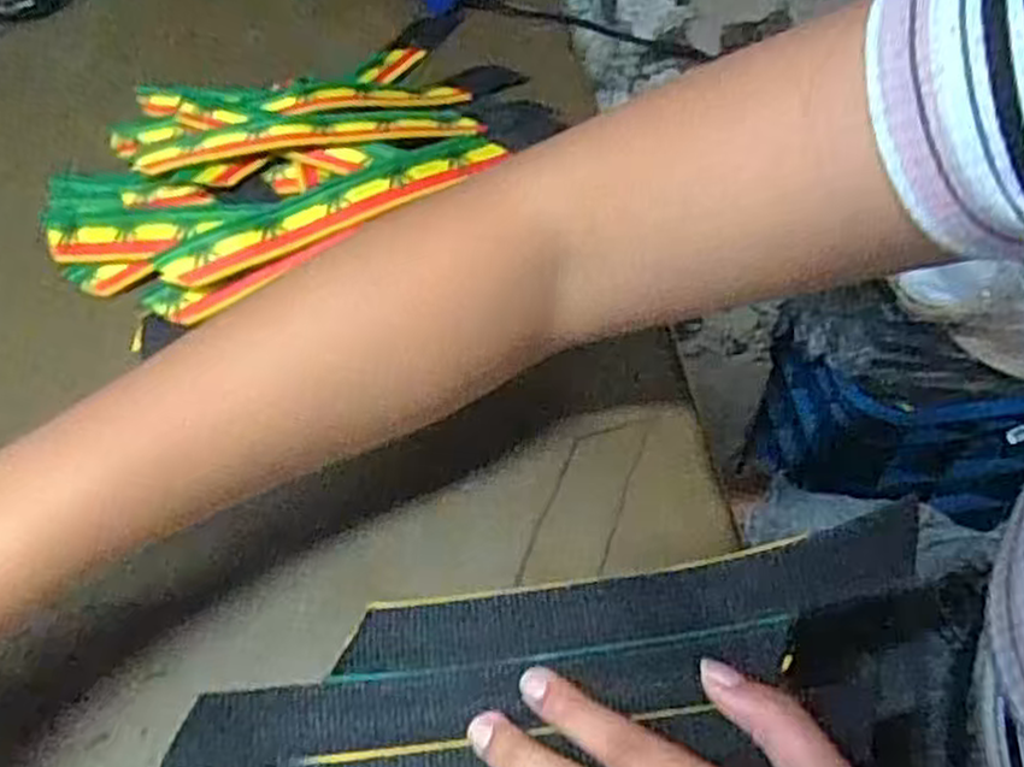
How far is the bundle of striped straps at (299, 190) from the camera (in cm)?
47.6
